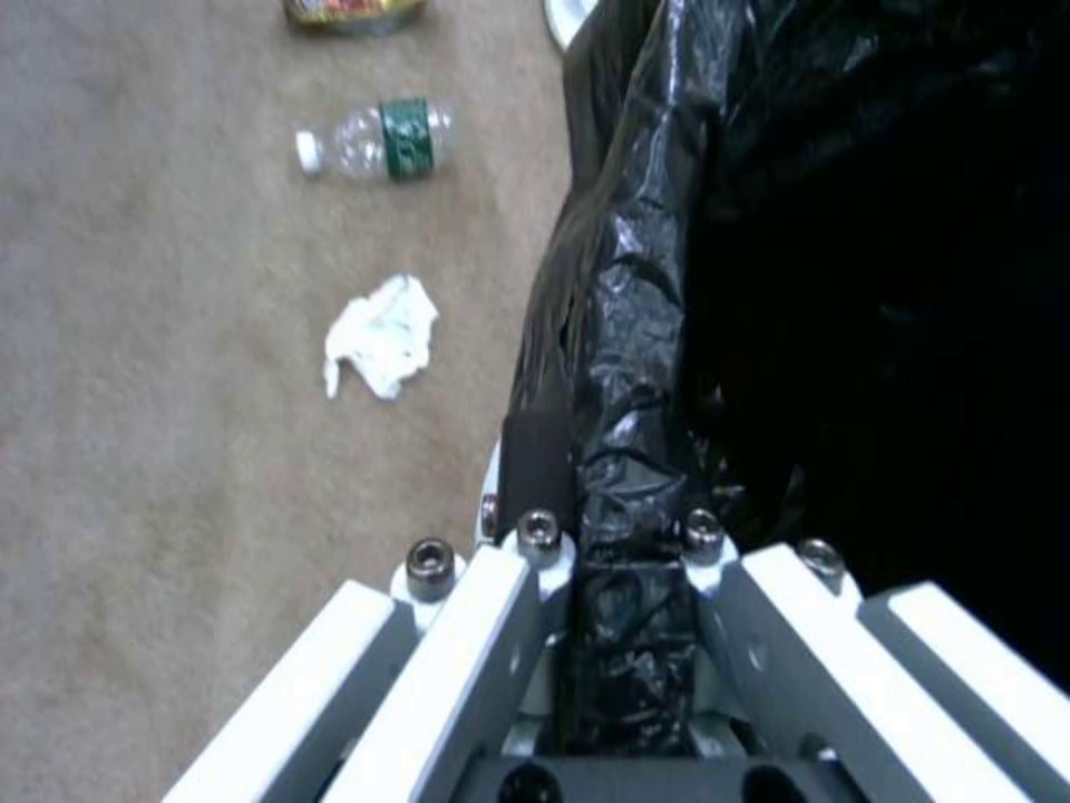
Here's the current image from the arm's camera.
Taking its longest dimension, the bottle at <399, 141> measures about 169 millimeters.
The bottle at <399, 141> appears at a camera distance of 592 millimeters.
